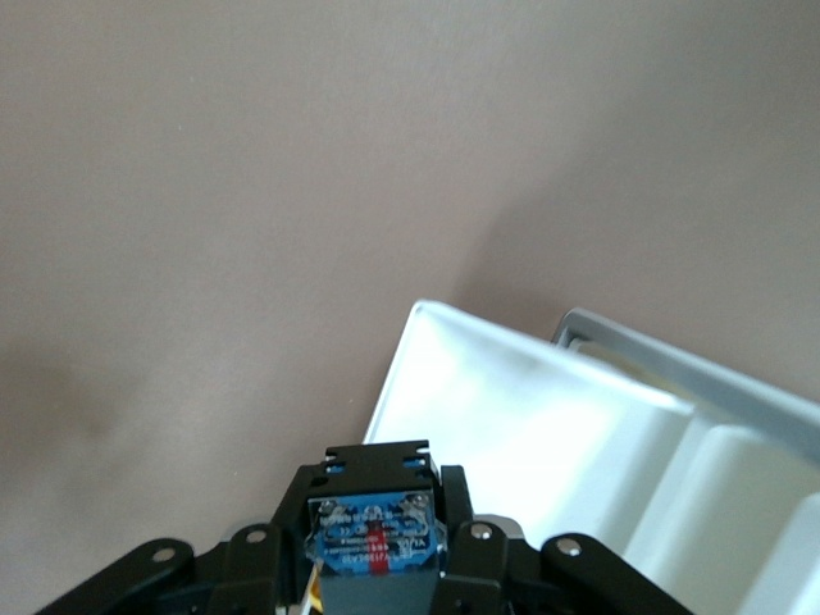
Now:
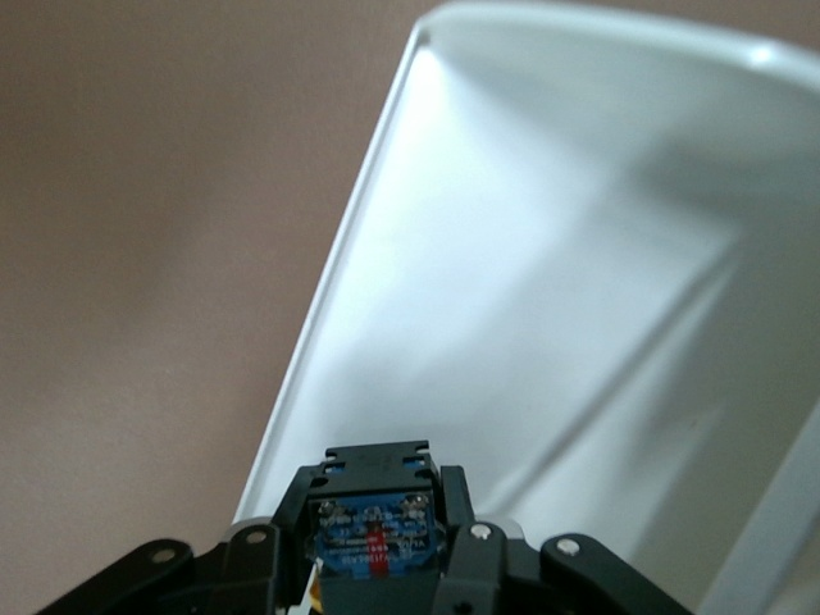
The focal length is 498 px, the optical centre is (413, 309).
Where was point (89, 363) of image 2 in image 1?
[177, 472]
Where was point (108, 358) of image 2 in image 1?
[192, 468]
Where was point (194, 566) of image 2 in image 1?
on the gripper
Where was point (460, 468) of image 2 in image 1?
on the gripper
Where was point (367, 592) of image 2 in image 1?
moved
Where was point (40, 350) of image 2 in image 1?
[141, 465]
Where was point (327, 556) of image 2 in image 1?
moved
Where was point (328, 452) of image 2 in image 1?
on the gripper
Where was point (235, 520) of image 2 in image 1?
hidden
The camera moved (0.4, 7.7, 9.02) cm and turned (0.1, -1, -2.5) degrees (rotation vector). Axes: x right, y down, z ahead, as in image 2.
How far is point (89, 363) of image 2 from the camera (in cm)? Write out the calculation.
Same point in image 1: (177, 472)
Lens distortion: small
Corrected for the turn = (177, 472) rotated by (-0.1, 1, 2.5) degrees = (181, 461)
Disparity in y = 461 - 363 = 98 px
Pixels from centre = 461 - 309 = 152 px
Depth = (focal length * move down - pixels from centre * move ahead) / disparity = (498 * 7.7 - 152 * 9.02) / 98 = (3834.6 - 1371.04) / 98 = 2463.56 / 98 = 25.1 cm
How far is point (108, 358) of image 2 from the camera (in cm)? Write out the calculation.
Same point in image 1: (192, 468)
Lens distortion: small
Corrected for the turn = (192, 468) rotated by (-0.1, 1, 2.5) degrees = (196, 458)
Disparity in y = 458 - 358 = 100 px
Pixels from centre = 458 - 309 = 149 px
Depth = (focal length * move down - pixels from centre * move ahead) / disparity = (498 * 7.7 - 149 * 9.02) / 100 = (3834.6 - 1343.98) / 100 = 2490.62 / 100 = 24.9 cm
